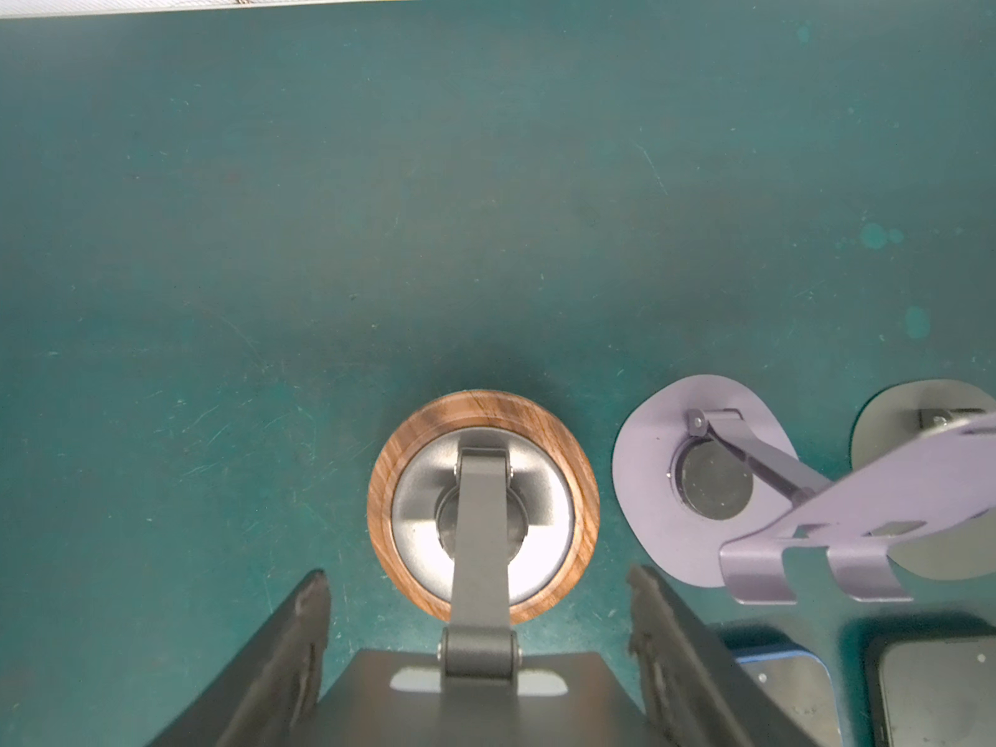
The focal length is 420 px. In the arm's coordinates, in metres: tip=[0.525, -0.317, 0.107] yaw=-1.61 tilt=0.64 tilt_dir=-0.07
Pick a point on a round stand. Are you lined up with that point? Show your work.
Round stand: at (419, 512)
Where the gripper would land if lowered vertically: (471, 605)
Gap right in the image ≈ -0.018 m
Gap up in the image ≈ 0.008 m
Image right, in the arm's axes = (cos(yaw), sin(yaw)) = (cos(-1.61), sin(-1.61)) = (-0.039, -0.999)
Image up, in the arm's axes = (-sin(yaw), cos(yaw)) = (0.999, -0.039)
Move = gap right · image right + gap up · image up = -0.018 · (-0.039, -0.999) + 0.008 · (0.999, -0.039) = (0.009, 0.018) m
Goal = tip + move = (0.525, -0.317) + (0.009, 0.018) = (0.534, -0.299) m
Distance to move = √(0.009² + 0.018²) = 0.02012 m
Lined up (within 0.02 m)? 0.02012 ≥ 0.02, so no
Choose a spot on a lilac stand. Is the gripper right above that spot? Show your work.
Lilac stand: at (647, 452)
Where the gripper would land if lowered vertically: (471, 605)
Gap right in the image ≈ 0.083 m
Gap up in the image ≈ 0.028 m
Image right, in the arm's axes = (cos(yaw), sin(yaw)) = (cos(-1.61), sin(-1.61)) = (-0.039, -0.999)
Image up, in the arm's axes = (-sin(yaw), cos(yaw)) = (0.999, -0.039)
Move = gap right · image right + gap up · image up = 0.083 · (-0.039, -0.999) + 0.028 · (0.999, -0.039) = (0.025, -0.084) m
Goal = tip + move = (0.525, -0.317) + (0.025, -0.084) = (0.550, -0.401) m
Distance to move = √(0.025² + (-0.084)²) = 0.088 m
Lined up (within 0.02 m)? 0.088 ≥ 0.02, so no
